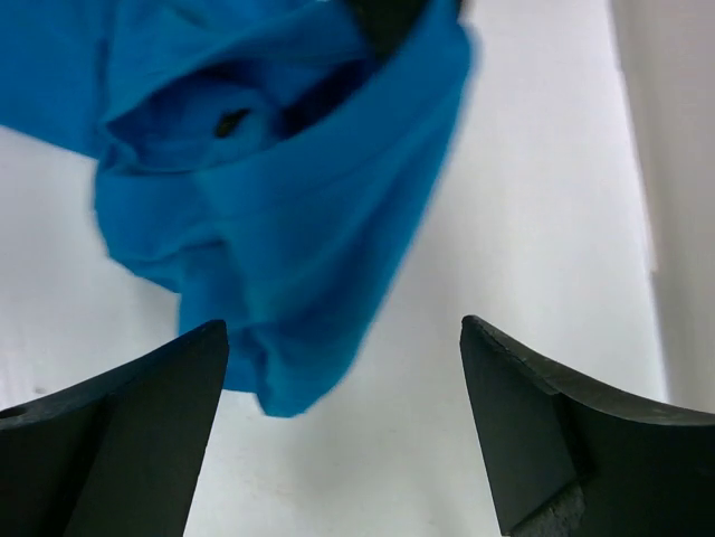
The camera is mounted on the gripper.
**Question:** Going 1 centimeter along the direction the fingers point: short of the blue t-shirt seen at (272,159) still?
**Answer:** Yes.

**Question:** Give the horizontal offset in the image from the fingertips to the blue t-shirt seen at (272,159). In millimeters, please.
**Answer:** Left: 20 millimeters.

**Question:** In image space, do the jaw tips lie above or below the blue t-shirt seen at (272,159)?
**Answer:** Below.

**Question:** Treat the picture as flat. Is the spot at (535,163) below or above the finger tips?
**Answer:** Above.

